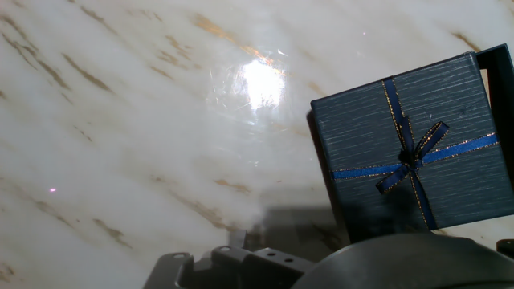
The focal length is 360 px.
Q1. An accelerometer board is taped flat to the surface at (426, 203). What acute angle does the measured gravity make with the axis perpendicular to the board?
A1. 14°.

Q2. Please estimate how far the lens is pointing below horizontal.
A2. 88°.

